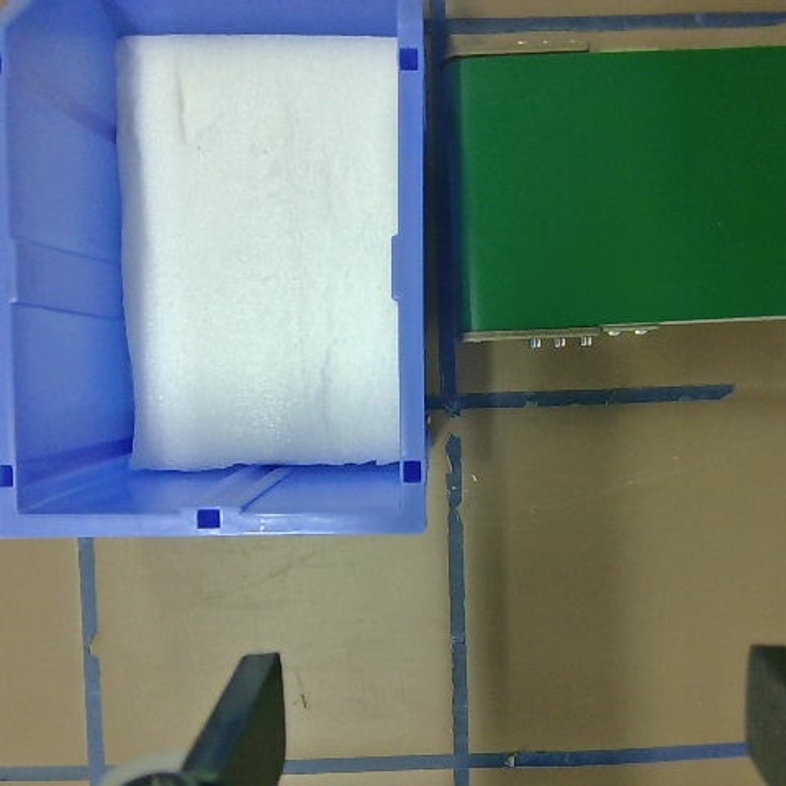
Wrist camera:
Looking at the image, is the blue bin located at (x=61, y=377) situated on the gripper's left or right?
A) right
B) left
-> B)
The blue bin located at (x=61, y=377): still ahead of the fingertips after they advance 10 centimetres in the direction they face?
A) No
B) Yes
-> B)
